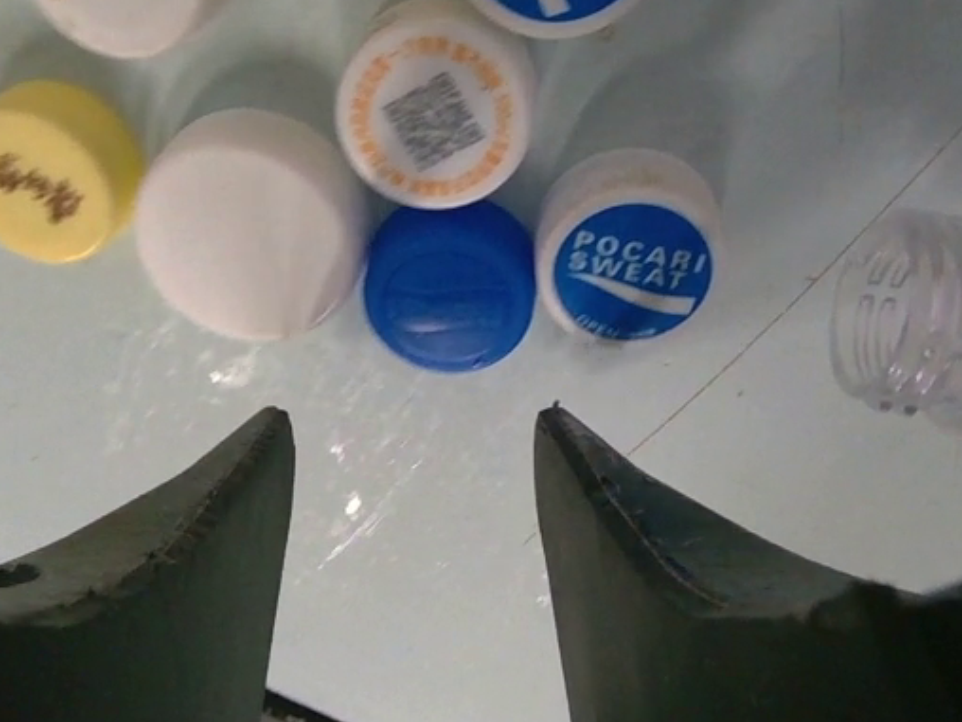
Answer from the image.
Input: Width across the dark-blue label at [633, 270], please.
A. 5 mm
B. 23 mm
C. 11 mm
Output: B. 23 mm
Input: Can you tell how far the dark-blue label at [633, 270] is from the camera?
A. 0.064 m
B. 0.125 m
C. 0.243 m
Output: B. 0.125 m
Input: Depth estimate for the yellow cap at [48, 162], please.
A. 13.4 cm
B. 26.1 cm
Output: A. 13.4 cm
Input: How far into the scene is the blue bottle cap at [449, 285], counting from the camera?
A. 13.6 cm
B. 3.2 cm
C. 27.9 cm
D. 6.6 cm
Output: A. 13.6 cm
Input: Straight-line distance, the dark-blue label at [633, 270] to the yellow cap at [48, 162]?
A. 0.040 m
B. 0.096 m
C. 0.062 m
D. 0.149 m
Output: B. 0.096 m
